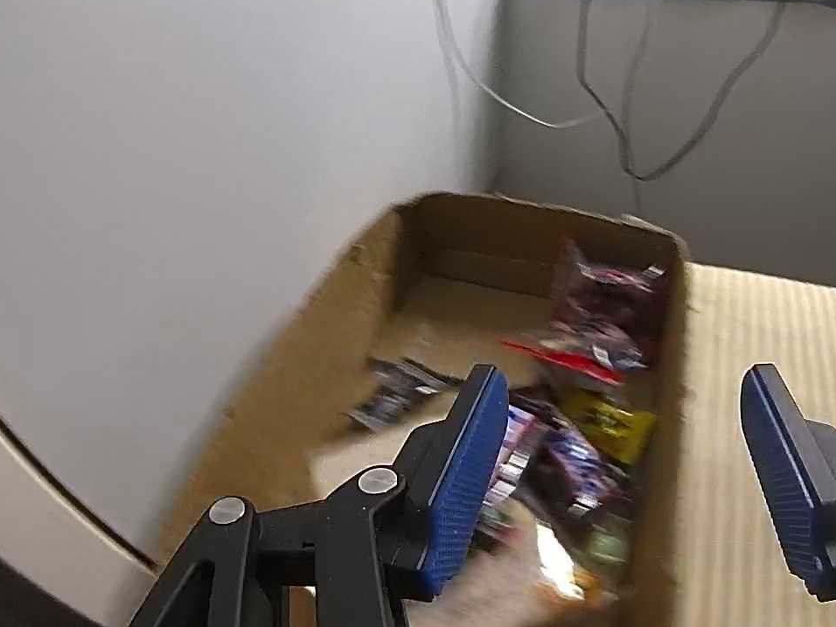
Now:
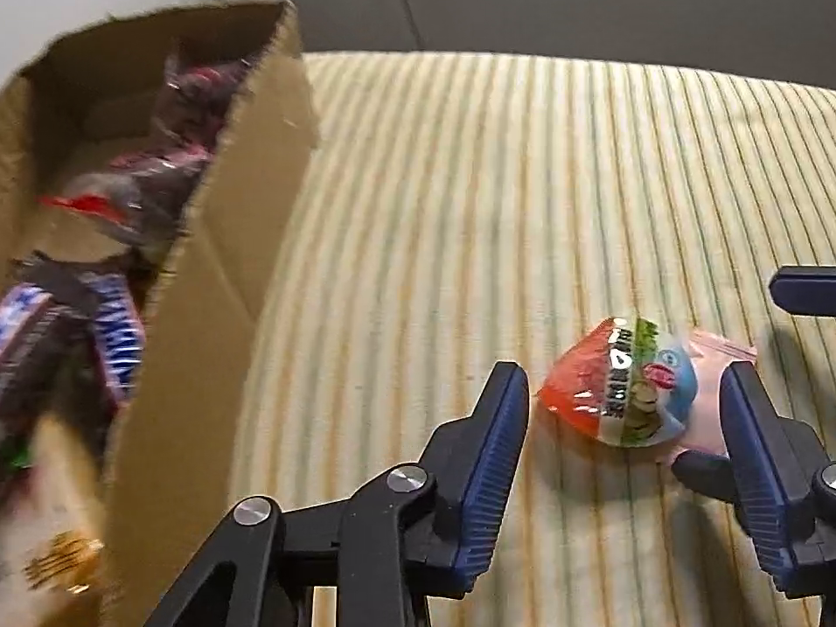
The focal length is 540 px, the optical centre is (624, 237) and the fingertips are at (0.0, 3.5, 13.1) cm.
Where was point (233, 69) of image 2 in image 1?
[643, 277]
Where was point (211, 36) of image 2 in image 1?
[595, 239]
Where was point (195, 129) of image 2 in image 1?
[597, 309]
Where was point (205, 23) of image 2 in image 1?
[595, 229]
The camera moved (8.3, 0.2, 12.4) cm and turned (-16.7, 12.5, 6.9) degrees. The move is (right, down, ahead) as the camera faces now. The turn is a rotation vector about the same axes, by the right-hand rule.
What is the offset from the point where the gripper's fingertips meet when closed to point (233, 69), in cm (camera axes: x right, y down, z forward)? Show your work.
In image 1: (643, 277)
Lens distortion: too large to triangulate
Estimated depth ≈ 14.7 cm
Right of the camera ≈ -13.8 cm
Down from the camera ≈ -6.0 cm
From the fingertips = (right, down, depth) - fingertips = (-13.8, -6.0, 14.7) - (0.0, 3.5, 13.1) = (-13.8, -9.5, 1.6) cm
Between the fingers? no
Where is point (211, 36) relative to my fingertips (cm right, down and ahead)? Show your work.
In image 1: (595, 239)
Lens distortion: too large to triangulate
Estimated depth ≈ 15.6 cm
Right of the camera ≈ -16.4 cm
Down from the camera ≈ -8.0 cm
From the fingertips = (right, down, depth) - fingertips = (-16.4, -8.0, 15.6) - (0.0, 3.5, 13.1) = (-16.4, -11.5, 2.5) cm
Between the fingers? no
